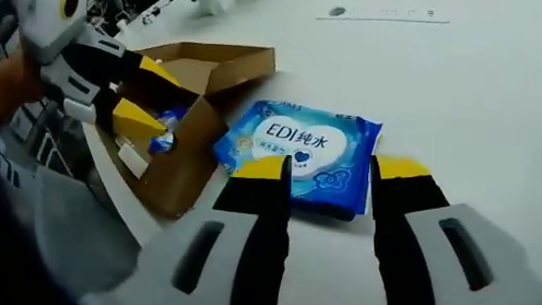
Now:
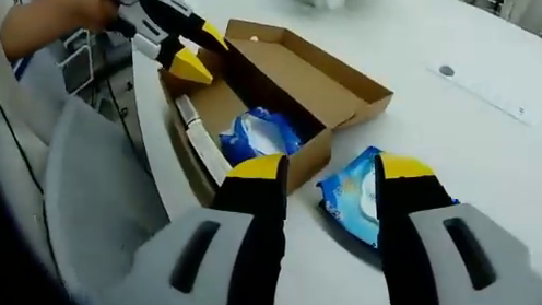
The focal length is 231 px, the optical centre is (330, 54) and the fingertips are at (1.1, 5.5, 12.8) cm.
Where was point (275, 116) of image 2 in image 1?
[177, 111]
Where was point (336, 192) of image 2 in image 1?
[232, 154]
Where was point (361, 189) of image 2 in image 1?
[252, 142]
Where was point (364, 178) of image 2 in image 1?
[254, 132]
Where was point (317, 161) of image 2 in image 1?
[212, 132]
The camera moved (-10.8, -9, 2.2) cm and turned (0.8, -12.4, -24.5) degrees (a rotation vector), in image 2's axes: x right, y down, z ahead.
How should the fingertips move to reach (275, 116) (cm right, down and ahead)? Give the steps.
Same point in image 1: (177, 111)
Lens distortion: too large to triangulate
Depth ~ 30.9 cm
Right of the camera ~ -7.6 cm
Down from the camera ~ 8.6 cm
From the fingertips = (right, down, depth) - fingertips = (-7.6, 8.6, 30.9) - (1.1, 5.5, 12.8) = (-8.7, 3.1, 18.1) cm
If I closed now, would that point be between the fingertips? no
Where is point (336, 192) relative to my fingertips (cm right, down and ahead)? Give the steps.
Same point in image 1: (232, 154)
Lens distortion: too large to triangulate
Depth ~ 23.2 cm
Right of the camera ~ 0.7 cm
Down from the camera ~ 15.9 cm
From the fingertips = (right, down, depth) - fingertips = (0.7, 15.9, 23.2) - (1.1, 5.5, 12.8) = (-0.4, 10.4, 10.4) cm
If I closed now, would that point be between the fingertips? no
